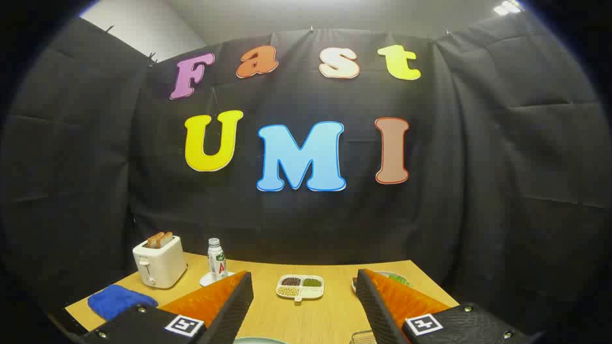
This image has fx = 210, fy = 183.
From where the camera sits, does the point at (267,300) lie nearer than the point at (378,150)?
Yes

Measure the straight-line distance from the point at (257,237) to the point at (267,300).
0.359 m

Work out how far the point at (378,89) is from the camera's viewpoint.
0.843 m

Give the depth of the point at (452,250) relative to the camera.
0.743 m

Find the distance between the point at (304,203) and the camera.
0.842 m

What distance separates the point at (232,59) from the camera?
0.944 m

How far off is the point at (257,237) from whoever took this picture?
0.856 m

